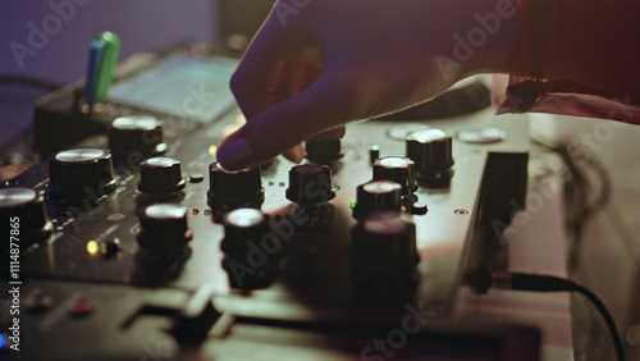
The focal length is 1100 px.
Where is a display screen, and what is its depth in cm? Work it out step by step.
Position in the image: (181, 87)
Endpoints: (110, 92), (228, 83)
Apparent size = sqrt((228 - 110)^2 + (92 - 83)^2) = 118 px
True size ≈ 9.0 cm
Distance = focal length * true size / apparent size = 1100 * 9.0 / 118 = 83.9 cm
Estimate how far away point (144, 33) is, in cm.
112.0
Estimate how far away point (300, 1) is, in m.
0.620
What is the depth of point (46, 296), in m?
0.530
